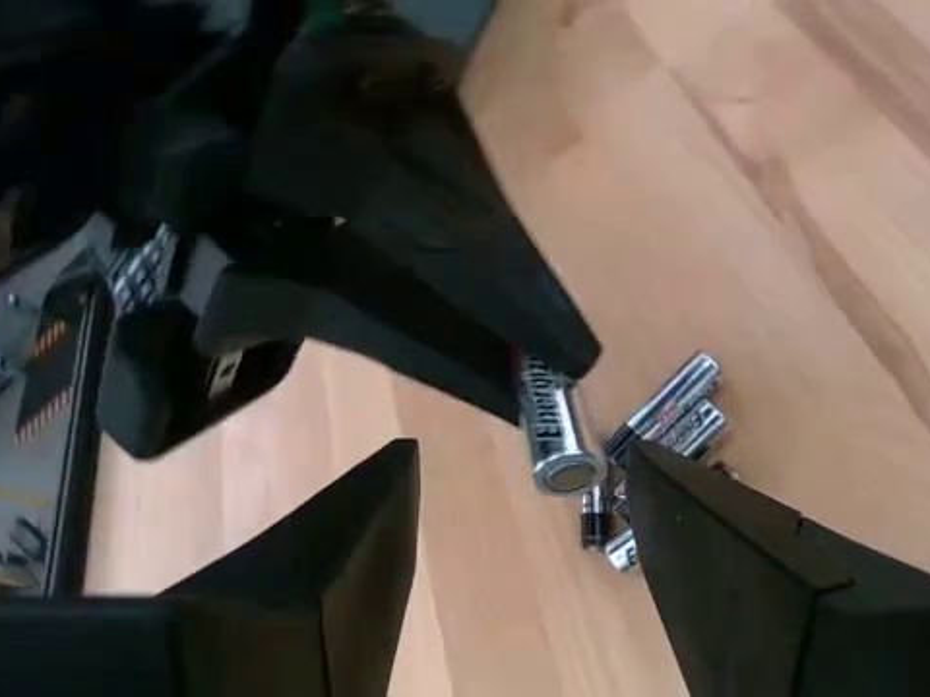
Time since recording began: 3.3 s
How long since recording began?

It has been 3.3 s since recording began.

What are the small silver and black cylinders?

AA-style batteries

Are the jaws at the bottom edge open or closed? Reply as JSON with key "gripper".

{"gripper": "open"}

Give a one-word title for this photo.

Robotics

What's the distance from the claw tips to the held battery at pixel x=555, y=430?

Around 1.3 centimetres, I'd say.

